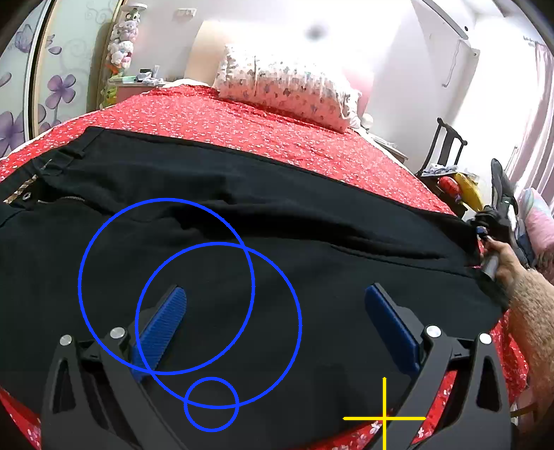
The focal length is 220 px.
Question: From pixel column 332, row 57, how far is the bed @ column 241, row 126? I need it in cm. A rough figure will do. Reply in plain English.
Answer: Just about 141 cm.

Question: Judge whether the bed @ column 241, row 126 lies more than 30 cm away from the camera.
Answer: yes

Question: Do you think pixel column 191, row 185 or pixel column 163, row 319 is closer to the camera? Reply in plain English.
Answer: Pixel column 163, row 319, I think.

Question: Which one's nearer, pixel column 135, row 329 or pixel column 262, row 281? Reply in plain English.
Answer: Pixel column 135, row 329 sits closer.

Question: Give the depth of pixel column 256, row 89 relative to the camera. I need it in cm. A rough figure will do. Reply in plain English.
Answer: Pixel column 256, row 89 sits about 90 cm away.

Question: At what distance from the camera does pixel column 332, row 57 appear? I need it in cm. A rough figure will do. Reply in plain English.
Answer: Estimated at 135 cm.

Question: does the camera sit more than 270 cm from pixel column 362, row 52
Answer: no

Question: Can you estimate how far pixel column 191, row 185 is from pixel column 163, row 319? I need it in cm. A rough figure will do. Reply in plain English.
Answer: About 17 cm.

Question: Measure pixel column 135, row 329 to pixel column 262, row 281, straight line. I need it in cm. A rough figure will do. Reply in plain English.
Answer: Approximately 11 cm.

